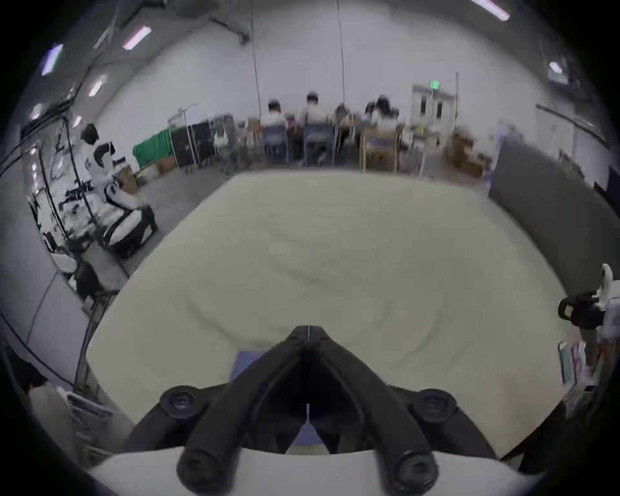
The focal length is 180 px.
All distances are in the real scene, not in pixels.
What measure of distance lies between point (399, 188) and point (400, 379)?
109.7 cm

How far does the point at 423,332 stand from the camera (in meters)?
0.35

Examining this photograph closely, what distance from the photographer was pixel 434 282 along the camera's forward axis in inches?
18.23

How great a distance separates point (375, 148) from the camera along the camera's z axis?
2410 mm

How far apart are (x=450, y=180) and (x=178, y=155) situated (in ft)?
22.77

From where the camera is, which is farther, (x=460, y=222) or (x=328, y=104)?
(x=328, y=104)

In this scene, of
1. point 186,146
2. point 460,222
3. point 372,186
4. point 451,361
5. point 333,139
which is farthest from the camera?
point 186,146

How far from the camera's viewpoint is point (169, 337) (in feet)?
1.11

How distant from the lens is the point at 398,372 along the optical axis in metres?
0.29

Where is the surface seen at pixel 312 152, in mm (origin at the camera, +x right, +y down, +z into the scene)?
(42, -1604, 2800)

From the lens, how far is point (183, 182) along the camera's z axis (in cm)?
350.3

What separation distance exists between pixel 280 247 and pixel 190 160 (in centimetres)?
492.4

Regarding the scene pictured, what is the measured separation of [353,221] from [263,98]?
5955mm

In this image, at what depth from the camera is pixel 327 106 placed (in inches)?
169.51

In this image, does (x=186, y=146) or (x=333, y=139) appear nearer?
(x=333, y=139)

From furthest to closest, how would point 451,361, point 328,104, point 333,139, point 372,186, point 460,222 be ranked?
point 328,104
point 333,139
point 372,186
point 460,222
point 451,361

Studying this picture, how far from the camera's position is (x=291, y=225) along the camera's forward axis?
2.350ft

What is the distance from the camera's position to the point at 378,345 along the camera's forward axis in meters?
0.34

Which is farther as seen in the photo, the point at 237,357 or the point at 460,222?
the point at 460,222

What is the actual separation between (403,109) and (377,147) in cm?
352.1

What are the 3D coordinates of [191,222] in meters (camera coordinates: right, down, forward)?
(-0.593, -0.132, 0.795)

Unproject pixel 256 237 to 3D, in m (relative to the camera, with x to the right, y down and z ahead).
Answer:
(-0.200, -0.044, 0.661)

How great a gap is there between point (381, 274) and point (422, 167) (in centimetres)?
300.1
